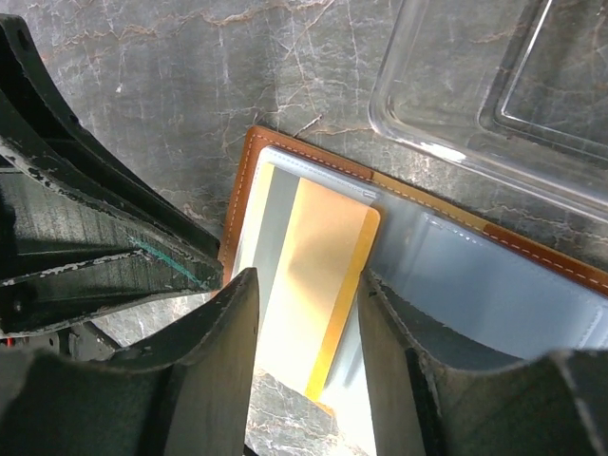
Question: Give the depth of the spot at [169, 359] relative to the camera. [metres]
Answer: approx. 0.071m

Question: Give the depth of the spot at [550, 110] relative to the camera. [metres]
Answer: approx. 0.115m

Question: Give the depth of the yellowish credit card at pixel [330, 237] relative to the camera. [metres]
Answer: approx. 0.152m

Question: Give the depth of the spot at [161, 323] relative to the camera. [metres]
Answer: approx. 0.240m

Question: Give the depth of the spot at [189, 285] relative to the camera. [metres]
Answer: approx. 0.170m

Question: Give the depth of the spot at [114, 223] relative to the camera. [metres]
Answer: approx. 0.147m

